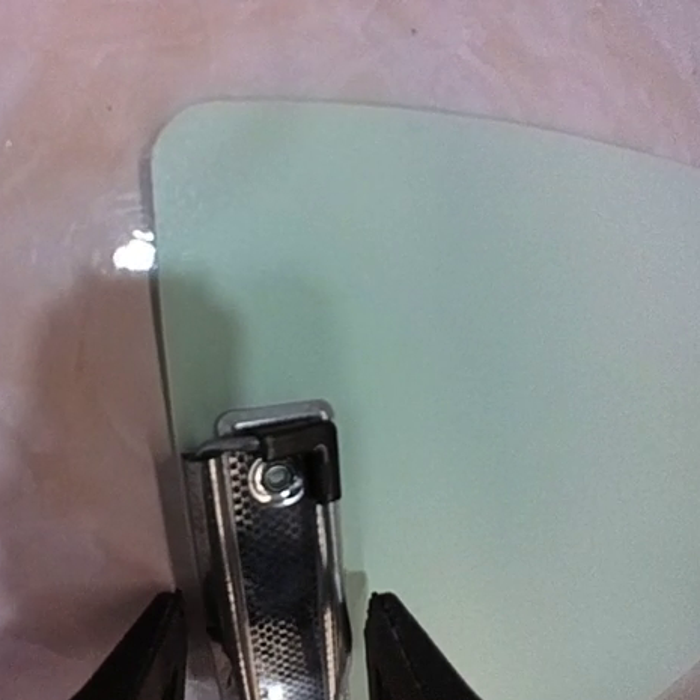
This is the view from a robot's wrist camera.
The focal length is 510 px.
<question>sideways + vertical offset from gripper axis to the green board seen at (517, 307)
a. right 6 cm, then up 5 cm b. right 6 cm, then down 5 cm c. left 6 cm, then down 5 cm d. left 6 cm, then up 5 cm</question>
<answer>a</answer>
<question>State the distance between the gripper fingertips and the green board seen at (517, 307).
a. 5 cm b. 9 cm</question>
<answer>b</answer>
